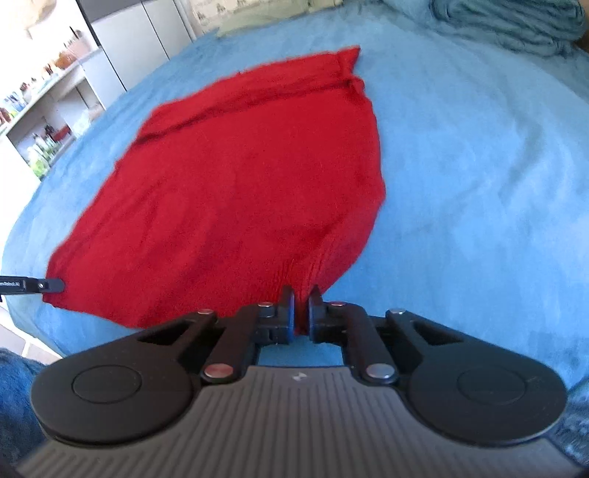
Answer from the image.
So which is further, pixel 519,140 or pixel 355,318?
pixel 519,140
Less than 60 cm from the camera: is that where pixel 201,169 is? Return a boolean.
true
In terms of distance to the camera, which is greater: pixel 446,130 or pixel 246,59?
pixel 246,59
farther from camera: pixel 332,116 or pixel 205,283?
pixel 332,116
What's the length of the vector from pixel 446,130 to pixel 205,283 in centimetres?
28.3 cm
